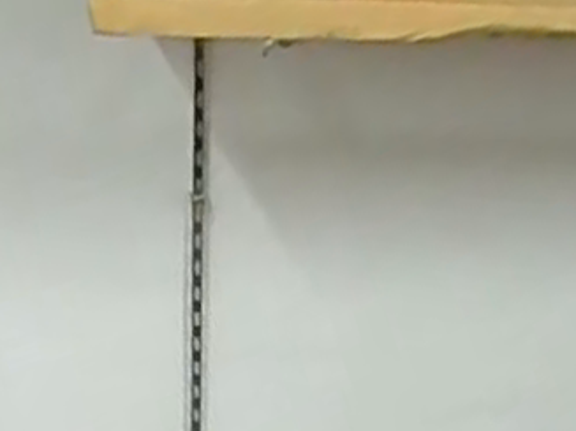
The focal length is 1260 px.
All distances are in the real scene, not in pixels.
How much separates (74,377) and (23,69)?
286mm

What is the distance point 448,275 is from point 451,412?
0.17 meters

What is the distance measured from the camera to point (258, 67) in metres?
1.00

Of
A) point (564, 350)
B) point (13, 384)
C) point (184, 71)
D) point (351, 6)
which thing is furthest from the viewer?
point (564, 350)

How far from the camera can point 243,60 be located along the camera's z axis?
100.5 cm

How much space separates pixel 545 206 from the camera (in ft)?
3.75

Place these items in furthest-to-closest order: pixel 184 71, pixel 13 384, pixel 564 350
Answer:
pixel 564 350
pixel 13 384
pixel 184 71

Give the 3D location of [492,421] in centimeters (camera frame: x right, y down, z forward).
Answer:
(21.0, 21.2, 127.5)

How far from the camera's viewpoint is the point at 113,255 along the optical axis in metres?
1.07

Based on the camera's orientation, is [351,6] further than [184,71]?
No

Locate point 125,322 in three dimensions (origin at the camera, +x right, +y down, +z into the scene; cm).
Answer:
(-13.9, 9.3, 110.2)

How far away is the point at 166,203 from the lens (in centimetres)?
105.7

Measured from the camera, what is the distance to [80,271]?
1080 mm

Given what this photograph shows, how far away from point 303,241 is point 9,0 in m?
0.32

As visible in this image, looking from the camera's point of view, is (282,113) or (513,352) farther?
(513,352)

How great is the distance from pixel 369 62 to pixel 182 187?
0.611ft

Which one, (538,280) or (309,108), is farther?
(538,280)

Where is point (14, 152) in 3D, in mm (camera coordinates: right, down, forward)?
(-212, -49, 1020)

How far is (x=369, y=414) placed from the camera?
1.25 metres

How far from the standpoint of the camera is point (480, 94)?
1046mm

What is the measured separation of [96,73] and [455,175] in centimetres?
32.6

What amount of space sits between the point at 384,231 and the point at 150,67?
274 mm

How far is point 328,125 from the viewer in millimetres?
1051
